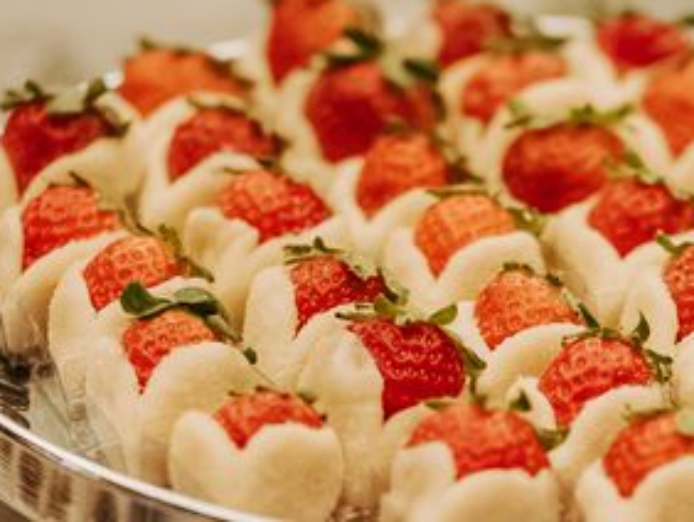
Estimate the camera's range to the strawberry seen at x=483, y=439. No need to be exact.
82cm
